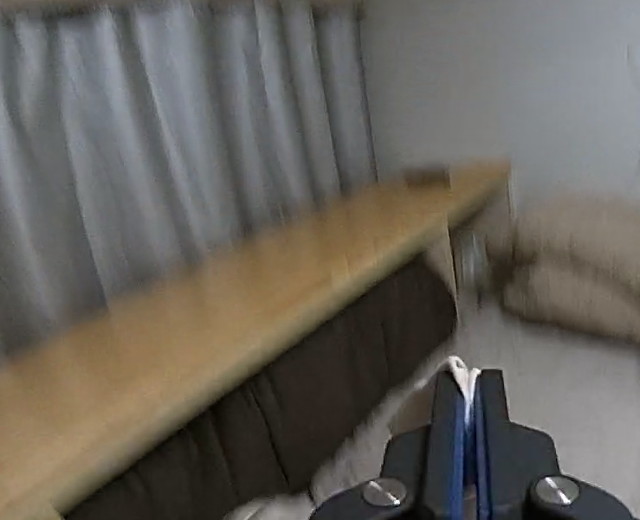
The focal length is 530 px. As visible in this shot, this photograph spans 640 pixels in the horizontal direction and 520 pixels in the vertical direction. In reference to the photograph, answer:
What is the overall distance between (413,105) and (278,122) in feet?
1.187

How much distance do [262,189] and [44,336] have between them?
487 mm

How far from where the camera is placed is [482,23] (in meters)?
1.023

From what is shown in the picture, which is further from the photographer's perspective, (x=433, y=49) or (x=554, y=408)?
(x=433, y=49)

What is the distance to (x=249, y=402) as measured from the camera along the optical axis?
57.4 cm

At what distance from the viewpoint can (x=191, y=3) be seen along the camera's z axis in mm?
821

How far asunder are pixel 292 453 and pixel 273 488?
0.164ft

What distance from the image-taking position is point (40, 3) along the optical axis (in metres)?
0.603

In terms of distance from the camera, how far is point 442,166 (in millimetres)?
1183

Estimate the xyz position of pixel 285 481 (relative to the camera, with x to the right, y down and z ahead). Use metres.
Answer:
(-0.053, 0.264, 0.604)

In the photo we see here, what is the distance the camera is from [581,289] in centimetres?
74.7

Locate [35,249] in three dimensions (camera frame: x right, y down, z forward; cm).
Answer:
(-39.9, -1.2, 65.9)

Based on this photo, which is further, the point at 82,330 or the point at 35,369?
the point at 82,330

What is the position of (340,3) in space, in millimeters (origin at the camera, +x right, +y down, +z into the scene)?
(21, -576, 1104)

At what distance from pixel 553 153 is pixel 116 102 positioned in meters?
0.848

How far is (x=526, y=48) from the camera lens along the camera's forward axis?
3.223 feet

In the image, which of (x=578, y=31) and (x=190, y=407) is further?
(x=578, y=31)

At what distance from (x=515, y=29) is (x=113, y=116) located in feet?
2.632

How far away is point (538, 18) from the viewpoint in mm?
948

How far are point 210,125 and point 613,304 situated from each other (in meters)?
0.721

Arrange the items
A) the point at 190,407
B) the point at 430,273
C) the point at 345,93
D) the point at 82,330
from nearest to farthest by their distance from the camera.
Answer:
the point at 190,407 → the point at 82,330 → the point at 430,273 → the point at 345,93

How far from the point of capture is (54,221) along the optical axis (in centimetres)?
68.4

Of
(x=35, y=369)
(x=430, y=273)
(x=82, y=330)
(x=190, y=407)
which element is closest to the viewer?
(x=190, y=407)
